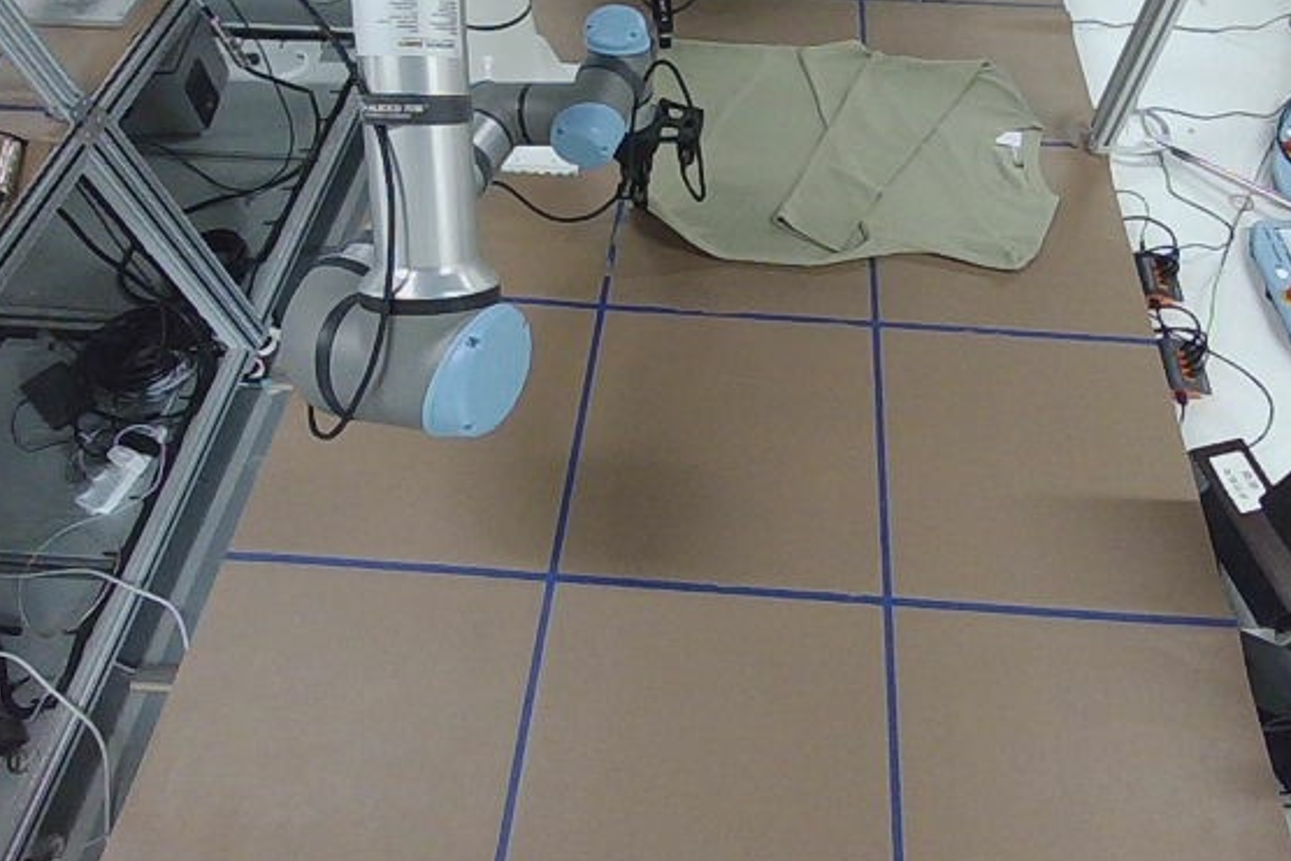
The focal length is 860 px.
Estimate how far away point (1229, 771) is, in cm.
90.5
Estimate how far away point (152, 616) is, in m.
1.82
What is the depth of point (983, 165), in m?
1.41
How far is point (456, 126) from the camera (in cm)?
68.0
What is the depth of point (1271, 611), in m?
1.07
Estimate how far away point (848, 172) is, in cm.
140.2
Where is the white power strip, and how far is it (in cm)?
(114, 483), 185.9 cm
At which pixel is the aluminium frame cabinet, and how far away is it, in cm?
(149, 286), 210.2 cm
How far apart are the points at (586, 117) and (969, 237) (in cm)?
64.7
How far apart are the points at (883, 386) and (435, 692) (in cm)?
67.3
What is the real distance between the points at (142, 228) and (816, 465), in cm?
147.5
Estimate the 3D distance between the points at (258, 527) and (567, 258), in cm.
55.1
